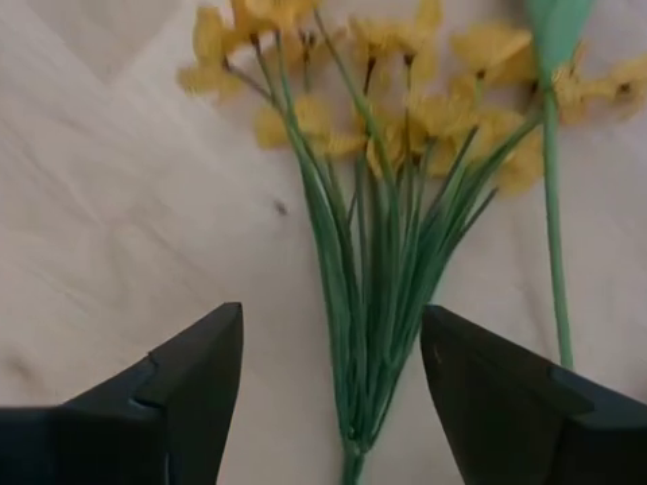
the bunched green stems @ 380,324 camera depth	176 millimetres
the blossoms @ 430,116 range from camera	166 millimetres
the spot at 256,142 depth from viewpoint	189 millimetres
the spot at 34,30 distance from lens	179 millimetres
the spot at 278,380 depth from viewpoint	189 millimetres
